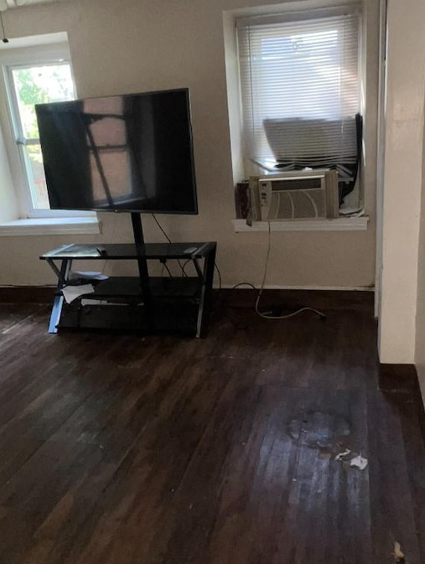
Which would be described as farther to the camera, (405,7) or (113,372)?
(113,372)

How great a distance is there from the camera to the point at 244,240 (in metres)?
3.41

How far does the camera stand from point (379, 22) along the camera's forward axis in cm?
274

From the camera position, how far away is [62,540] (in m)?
1.57

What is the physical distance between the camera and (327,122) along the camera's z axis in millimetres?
3212

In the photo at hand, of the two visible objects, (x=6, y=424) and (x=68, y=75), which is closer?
(x=6, y=424)

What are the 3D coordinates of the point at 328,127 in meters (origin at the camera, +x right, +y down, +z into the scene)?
(0.79, -1.05, 3.22)

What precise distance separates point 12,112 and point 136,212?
5.58 feet

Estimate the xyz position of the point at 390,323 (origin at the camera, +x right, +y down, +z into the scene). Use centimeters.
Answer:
(84, 20, 223)

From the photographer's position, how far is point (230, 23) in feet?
10.3

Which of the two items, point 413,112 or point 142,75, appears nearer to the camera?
point 413,112

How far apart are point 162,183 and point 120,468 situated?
5.47 feet

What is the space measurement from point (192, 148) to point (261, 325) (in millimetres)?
1228

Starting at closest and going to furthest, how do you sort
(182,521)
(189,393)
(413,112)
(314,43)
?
(182,521) < (413,112) < (189,393) < (314,43)

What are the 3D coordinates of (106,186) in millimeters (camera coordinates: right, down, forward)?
(-673, -610, 3063)

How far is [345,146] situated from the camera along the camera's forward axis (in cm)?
322

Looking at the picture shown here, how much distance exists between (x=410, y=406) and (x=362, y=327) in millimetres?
939

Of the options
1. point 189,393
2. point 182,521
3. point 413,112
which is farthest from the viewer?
point 189,393

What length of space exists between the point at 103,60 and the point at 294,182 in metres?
1.55

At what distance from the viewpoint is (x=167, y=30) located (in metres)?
3.11

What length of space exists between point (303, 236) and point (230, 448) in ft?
5.81

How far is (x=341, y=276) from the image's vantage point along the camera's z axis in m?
3.31

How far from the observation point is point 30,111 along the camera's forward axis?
3848mm
